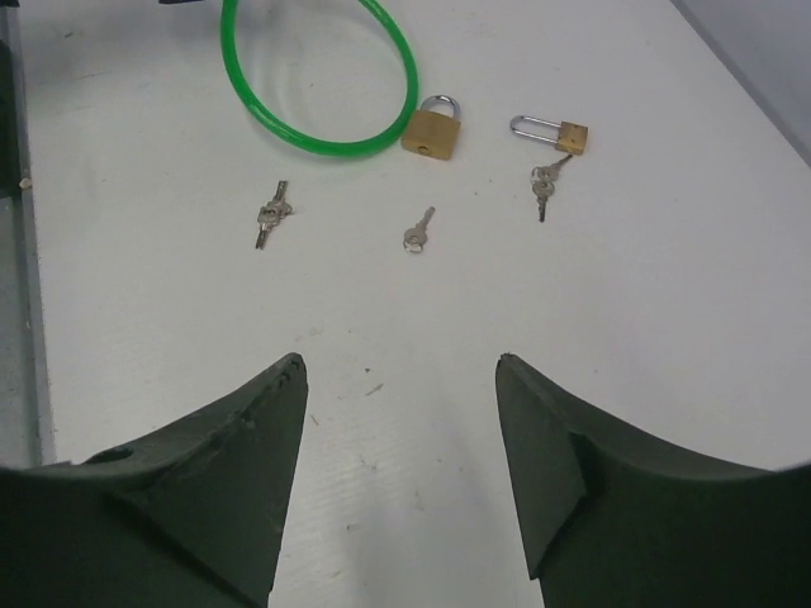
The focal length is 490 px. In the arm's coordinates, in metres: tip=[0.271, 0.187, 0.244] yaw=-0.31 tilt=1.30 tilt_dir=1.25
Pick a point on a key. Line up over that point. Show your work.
Key: pixel (415, 237)
Going straight down, the gripper lands at: (395, 459)
Gap right in the image ~ 0.014 m
Gap up in the image ~ 0.186 m
Image right, in the arm's axes = (cos(yaw), sin(yaw)) = (cos(-0.31), sin(-0.31)) = (0.952, -0.305)
Image up, in the arm's axes = (-sin(yaw), cos(yaw)) = (0.305, 0.952)
Move = gap right * image right + gap up * image up = 0.014 * (0.952, -0.305) + 0.186 * (0.305, 0.952) = (0.070, 0.173) m
Goal = tip + move = (0.271, 0.187) + (0.070, 0.173) = (0.341, 0.360) m
Length of the move = sqrt(0.070**2 + 0.173**2) = 0.187 m
Already lined up (within 0.02 m)? 0.187 >= 0.02, so no
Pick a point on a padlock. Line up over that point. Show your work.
Padlock: pixel (432, 132)
Going straight down, the gripper lands at: (395, 459)
Gap right in the image ~ 0.030 m
Gap up in the image ~ 0.291 m
Image right, in the arm's axes = (cos(yaw), sin(yaw)) = (cos(-0.31), sin(-0.31)) = (0.952, -0.305)
Image up, in the arm's axes = (-sin(yaw), cos(yaw)) = (0.305, 0.952)
Move = gap right * image right + gap up * image up = 0.030 * (0.952, -0.305) + 0.291 * (0.305, 0.952) = (0.117, 0.268) m
Goal = tip + move = (0.271, 0.187) + (0.117, 0.268) = (0.388, 0.455) m
Length of the move = sqrt(0.117**2 + 0.268**2) = 0.292 m
Already lined up (within 0.02 m)? 0.292 >= 0.02, so no
